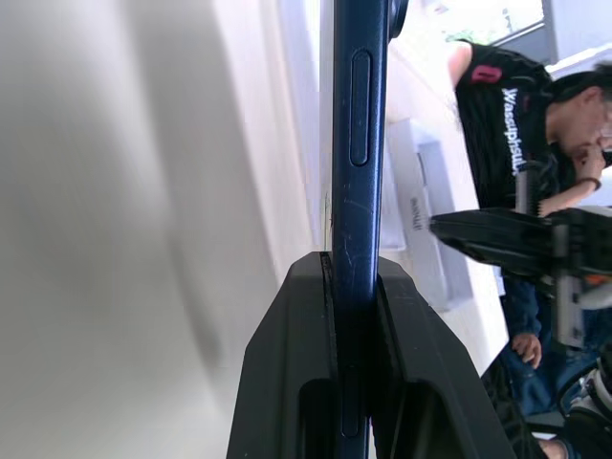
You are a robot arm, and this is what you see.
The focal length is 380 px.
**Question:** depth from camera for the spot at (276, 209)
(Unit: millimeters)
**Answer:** 195 mm.

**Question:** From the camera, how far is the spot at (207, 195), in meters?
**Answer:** 0.158 m.

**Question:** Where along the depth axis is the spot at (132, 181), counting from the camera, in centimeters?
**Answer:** 13.1 cm.

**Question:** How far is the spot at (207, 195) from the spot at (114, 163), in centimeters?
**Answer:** 3.9 cm.

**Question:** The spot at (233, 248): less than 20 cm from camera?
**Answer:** Yes.

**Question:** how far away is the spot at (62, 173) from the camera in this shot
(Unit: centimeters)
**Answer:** 11.3 cm.

